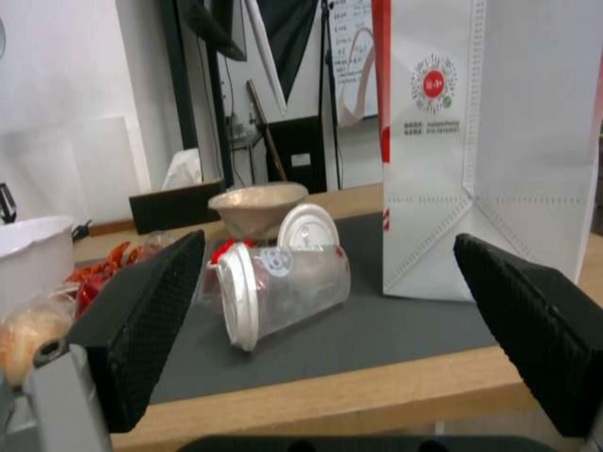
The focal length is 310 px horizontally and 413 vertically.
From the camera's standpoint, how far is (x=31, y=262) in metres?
0.445

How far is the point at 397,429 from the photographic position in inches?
9.42

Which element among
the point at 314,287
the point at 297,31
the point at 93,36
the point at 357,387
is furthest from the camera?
the point at 297,31

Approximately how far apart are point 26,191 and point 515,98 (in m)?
1.126

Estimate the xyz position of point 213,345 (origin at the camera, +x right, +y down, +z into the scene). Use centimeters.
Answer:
(-9.8, 9.9, 34.1)

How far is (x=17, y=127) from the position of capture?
811mm

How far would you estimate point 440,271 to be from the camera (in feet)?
1.115

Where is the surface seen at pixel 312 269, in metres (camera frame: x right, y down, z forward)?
(0.012, 0.033, 0.330)

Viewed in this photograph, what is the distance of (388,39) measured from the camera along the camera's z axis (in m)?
0.308

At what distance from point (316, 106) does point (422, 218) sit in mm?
2505

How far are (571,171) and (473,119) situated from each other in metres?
0.093

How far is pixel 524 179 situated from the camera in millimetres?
296

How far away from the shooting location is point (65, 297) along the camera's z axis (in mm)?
379

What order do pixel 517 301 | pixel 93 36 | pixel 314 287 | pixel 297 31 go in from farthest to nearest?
pixel 297 31
pixel 93 36
pixel 314 287
pixel 517 301

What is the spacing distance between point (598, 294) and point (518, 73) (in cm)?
19.0

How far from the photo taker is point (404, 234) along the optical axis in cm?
34.4

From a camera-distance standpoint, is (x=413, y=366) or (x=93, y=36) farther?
(x=93, y=36)

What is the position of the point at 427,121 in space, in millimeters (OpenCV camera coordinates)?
(131, -83, 314)

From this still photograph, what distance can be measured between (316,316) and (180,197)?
1.742ft

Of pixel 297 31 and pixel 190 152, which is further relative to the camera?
pixel 297 31

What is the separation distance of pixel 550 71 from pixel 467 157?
0.279ft

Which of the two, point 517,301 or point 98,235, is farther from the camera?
point 98,235

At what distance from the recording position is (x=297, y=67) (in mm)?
1316
